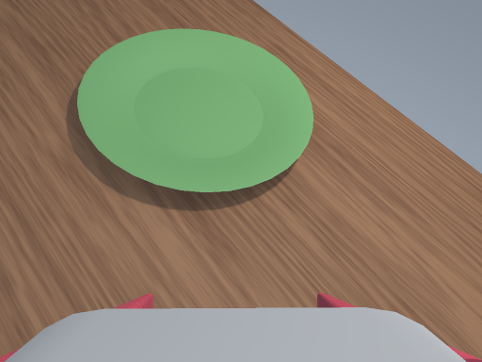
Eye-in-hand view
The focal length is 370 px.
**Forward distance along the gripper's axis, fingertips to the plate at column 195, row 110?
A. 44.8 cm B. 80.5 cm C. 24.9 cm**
C. 24.9 cm

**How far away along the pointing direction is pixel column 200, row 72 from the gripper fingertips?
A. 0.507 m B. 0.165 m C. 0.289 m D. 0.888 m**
C. 0.289 m

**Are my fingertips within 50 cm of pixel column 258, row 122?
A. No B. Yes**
B. Yes

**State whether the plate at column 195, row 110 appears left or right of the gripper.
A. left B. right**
A. left

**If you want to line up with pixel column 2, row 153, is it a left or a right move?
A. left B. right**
A. left

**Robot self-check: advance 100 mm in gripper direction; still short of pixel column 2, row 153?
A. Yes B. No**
A. Yes

